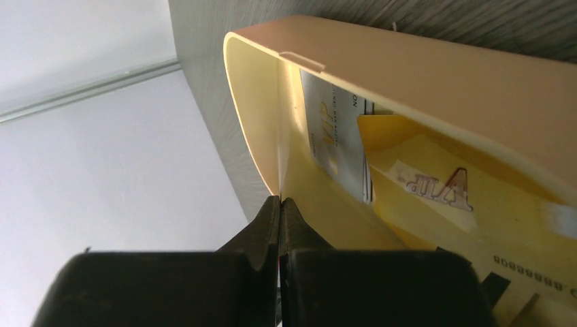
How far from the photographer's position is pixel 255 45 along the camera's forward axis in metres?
0.12

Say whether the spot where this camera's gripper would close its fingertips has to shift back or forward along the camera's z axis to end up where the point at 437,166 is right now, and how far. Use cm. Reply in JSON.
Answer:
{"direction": "back", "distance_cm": 4.9}

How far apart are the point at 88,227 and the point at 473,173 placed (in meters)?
0.95

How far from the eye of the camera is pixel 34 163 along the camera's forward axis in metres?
0.78

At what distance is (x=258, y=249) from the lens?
3.12 inches

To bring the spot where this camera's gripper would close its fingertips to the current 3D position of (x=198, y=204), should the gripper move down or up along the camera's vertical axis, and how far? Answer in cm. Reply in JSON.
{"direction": "down", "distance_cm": 9.4}

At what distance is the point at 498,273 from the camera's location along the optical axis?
9.5cm

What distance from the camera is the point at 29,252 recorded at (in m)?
0.77

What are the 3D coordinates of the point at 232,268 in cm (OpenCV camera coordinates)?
(-0.6, 1.2, 3.6)

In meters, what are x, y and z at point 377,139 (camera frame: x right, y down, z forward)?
(0.039, -0.012, 0.124)

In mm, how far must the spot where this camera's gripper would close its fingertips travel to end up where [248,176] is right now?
384

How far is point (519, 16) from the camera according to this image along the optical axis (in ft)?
0.23

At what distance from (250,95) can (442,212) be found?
12.0 centimetres

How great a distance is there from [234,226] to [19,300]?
58.1cm

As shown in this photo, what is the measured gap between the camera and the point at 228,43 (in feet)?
0.47

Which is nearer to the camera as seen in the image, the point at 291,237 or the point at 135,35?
the point at 291,237

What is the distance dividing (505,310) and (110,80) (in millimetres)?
939

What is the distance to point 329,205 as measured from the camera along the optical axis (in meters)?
0.17

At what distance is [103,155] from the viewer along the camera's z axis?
821 mm

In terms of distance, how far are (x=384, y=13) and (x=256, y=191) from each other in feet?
1.46

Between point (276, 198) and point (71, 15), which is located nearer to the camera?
point (276, 198)

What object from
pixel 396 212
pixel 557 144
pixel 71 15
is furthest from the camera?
pixel 71 15

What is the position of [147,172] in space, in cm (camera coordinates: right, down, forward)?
(-39.9, 1.6, 84.9)

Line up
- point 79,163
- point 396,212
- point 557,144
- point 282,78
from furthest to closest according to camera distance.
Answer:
point 79,163 > point 282,78 > point 396,212 > point 557,144

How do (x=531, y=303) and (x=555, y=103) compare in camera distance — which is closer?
(x=555, y=103)

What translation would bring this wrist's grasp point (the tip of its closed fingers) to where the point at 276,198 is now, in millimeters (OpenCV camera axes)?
(-1, -4, -13)

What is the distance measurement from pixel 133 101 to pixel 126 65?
10.8 cm
